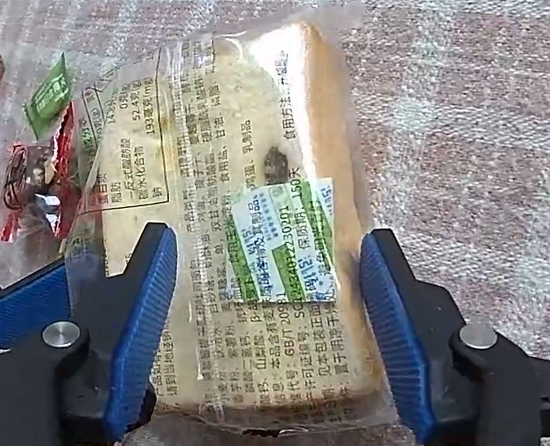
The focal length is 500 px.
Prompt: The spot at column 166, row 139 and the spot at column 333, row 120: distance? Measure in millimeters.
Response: Approximately 47 millimeters

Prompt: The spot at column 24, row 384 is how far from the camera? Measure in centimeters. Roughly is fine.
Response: Approximately 7 centimeters

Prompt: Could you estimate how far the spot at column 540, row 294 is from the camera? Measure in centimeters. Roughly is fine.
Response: Approximately 12 centimeters

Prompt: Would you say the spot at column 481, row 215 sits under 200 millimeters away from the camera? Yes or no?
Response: Yes

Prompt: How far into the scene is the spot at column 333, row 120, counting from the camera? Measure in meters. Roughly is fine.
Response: Approximately 0.14 meters

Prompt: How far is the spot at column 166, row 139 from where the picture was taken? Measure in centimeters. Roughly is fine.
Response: Approximately 14 centimeters

